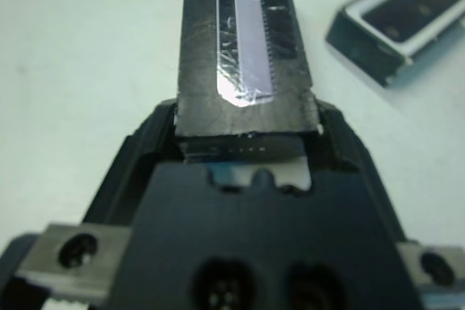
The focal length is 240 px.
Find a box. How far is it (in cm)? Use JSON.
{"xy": [246, 101], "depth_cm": 9.1}
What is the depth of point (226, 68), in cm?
9.8
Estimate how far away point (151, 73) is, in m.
0.132
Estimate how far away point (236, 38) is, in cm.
10.4
